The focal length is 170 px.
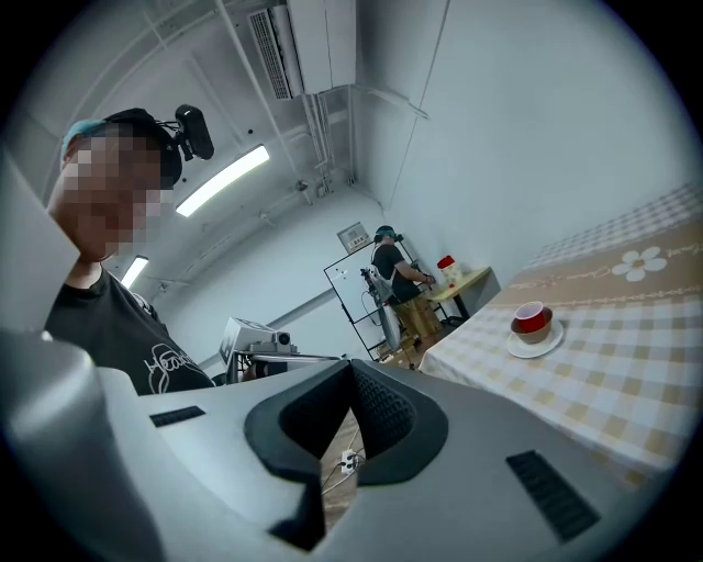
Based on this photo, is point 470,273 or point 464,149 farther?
point 470,273

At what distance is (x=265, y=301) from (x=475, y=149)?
335.5 centimetres

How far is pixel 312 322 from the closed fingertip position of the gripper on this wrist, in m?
2.775

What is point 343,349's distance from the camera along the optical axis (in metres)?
2.659

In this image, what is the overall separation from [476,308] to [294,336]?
110.59 inches

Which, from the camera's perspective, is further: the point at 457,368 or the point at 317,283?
the point at 317,283

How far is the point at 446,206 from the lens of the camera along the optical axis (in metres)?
1.489

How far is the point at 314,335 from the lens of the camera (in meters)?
2.698

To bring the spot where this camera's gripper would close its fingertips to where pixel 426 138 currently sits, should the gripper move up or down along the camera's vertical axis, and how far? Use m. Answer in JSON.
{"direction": "up", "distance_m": 1.338}

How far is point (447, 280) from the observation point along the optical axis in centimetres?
162.7

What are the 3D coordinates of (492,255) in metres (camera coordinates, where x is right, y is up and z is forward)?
(1.326, 0.223, 1.231)

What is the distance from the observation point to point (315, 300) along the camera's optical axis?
277.0 centimetres

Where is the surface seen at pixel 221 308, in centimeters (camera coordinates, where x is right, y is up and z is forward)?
(-248.5, -58.0, 272.1)

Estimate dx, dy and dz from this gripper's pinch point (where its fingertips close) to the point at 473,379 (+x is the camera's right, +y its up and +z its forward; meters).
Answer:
(0.327, -0.203, 0.217)

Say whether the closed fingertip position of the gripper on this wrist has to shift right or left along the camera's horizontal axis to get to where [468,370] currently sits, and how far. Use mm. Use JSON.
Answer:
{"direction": "right", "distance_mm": 340}

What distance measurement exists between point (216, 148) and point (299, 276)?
7.404 feet

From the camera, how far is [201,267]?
106.60 inches

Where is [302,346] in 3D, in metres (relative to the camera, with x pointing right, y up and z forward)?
(-0.799, -1.159, 2.674)

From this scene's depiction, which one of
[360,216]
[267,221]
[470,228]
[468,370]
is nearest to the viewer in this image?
[468,370]

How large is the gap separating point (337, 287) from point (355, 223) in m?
1.266

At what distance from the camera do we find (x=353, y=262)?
2.503 metres

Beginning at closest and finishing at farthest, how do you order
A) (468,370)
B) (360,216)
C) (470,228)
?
(468,370)
(470,228)
(360,216)

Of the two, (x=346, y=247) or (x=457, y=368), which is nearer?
(x=457, y=368)

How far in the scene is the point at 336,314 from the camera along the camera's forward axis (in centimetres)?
273.9

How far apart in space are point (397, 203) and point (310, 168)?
1584 mm

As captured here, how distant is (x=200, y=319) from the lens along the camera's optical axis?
2.684 metres

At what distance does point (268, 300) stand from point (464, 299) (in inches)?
122.56
